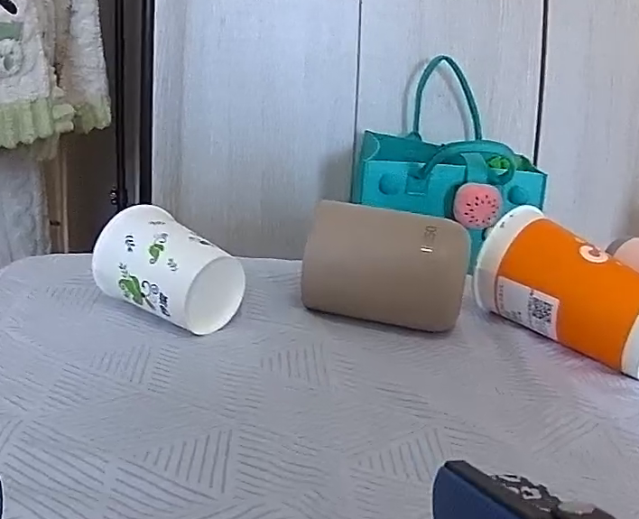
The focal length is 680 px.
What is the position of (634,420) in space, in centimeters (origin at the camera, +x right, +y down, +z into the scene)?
(18.4, 8.7, 35.0)

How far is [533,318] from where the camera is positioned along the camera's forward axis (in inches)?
17.68

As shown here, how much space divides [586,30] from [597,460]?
1.070 metres

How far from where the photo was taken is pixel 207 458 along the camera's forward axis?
0.281m

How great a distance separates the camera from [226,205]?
114.6 centimetres

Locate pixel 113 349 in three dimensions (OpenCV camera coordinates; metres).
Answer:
(-0.119, 0.052, 0.376)

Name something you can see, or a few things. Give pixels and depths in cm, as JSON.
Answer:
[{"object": "tan cup", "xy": [384, 278], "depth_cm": 42.9}, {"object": "grey patterned cloth", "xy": [293, 439], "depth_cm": 30.5}]

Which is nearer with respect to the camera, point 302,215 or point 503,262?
point 503,262

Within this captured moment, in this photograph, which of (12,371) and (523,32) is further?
(523,32)

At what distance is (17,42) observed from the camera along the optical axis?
2.421 feet

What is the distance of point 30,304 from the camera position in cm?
42.3

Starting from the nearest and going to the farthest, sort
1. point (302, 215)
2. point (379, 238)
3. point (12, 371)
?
point (12, 371)
point (379, 238)
point (302, 215)

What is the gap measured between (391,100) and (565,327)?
778mm

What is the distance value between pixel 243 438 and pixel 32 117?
62.5cm

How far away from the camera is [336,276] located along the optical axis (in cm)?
43.6

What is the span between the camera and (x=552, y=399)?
14.52 inches

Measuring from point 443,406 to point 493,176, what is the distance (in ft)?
2.279

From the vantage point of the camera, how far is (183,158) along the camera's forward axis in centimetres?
111.0
